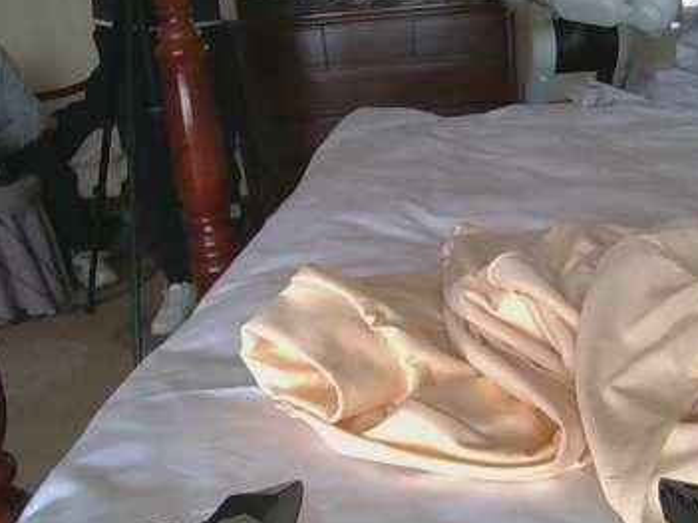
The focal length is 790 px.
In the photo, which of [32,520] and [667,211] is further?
[667,211]

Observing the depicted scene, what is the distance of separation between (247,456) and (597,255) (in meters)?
0.270

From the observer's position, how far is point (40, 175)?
3.022 metres

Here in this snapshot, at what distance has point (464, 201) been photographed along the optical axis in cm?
87.7

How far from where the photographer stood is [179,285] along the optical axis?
2560mm

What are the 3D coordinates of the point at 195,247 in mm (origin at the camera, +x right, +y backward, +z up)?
(-277, -1494, 23)

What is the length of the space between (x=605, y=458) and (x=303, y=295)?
7.53 inches

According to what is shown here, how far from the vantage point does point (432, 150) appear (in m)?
1.310

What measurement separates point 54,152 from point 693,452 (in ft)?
10.110

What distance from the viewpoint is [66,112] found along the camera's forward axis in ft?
11.070

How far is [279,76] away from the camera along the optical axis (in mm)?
3284

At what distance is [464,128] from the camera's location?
156.8cm

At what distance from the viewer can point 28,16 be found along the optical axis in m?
3.763

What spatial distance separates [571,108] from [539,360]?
133.9 cm

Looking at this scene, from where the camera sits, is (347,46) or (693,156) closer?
(693,156)

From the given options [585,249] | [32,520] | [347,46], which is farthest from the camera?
[347,46]

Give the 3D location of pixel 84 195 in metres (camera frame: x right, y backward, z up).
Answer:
(-0.999, -3.157, 0.244)

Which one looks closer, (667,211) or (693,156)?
(667,211)

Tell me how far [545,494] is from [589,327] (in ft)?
0.326

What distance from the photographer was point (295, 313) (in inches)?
17.32

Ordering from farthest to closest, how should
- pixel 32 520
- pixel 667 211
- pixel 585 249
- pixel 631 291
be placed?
pixel 667 211
pixel 585 249
pixel 631 291
pixel 32 520

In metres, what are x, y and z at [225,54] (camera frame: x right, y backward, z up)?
(-0.344, -2.343, 0.587)

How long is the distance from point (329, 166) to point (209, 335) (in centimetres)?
69.3
